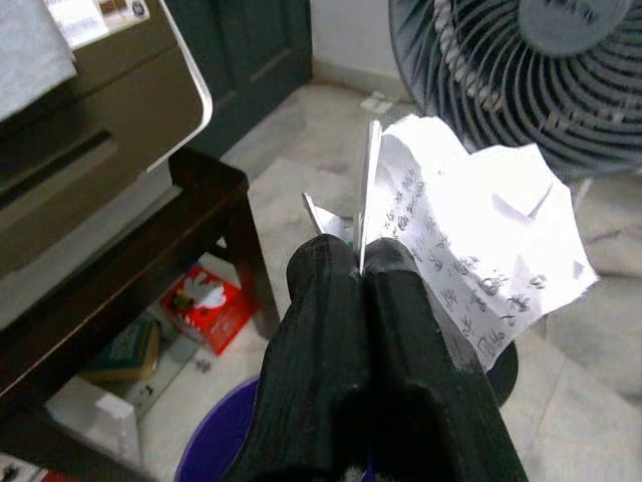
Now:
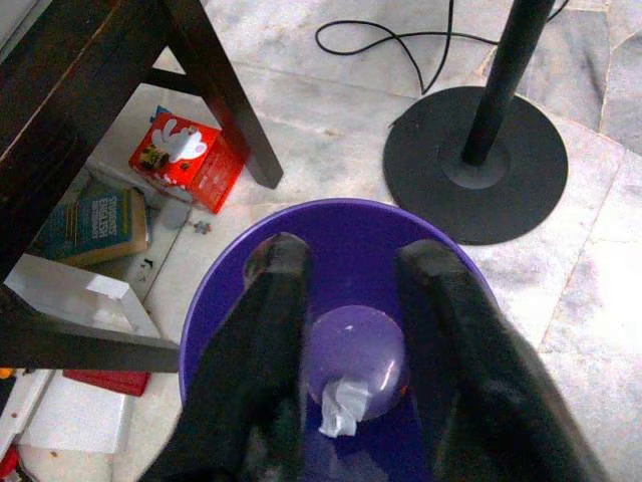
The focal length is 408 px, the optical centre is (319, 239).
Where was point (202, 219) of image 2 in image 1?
[205, 358]
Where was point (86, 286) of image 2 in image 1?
[96, 402]
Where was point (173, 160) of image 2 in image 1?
[196, 305]
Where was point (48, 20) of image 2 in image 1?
[157, 218]
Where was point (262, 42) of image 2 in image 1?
[284, 222]
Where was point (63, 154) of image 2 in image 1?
[138, 301]
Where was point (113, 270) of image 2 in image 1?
[115, 392]
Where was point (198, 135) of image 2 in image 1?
[221, 288]
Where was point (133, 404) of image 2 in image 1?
out of view
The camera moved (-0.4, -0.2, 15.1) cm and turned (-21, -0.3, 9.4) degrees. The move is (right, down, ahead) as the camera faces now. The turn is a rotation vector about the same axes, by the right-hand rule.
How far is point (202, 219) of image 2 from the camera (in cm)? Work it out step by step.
Match in image 1: (205, 358)
Lens distortion: small
Corrected for the turn = (205, 358) rotated by (21, 0.3, -9.4) degrees = (220, 222)
Disparity in x = 220 - 202 = 18 px
Pixels from centre = 220 - 319 = -99 px
Depth = (focal length * move right - pixels from centre * move ahead) / disparity = (408 * (-0.4) - (-99) * 15.1) / 18 = (-163.2 - (-1494.9)) / 18 = 1331.7 / 18 = 74.0 cm
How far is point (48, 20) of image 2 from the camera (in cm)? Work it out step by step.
Match in image 1: (157, 218)
Lens distortion: small
Corrected for the turn = (157, 218) rotated by (21, 0.3, -9.4) degrees = (133, 89)
Disparity in x = 133 - 48 = 85 px
Pixels from centre = 133 - 319 = -186 px
Depth = (focal length * move right - pixels from centre * move ahead) / disparity = (408 * (-0.4) - (-186) * 15.1) / 85 = (-163.2 - (-2808.6)) / 85 = 2645.4 / 85 = 31.1 cm
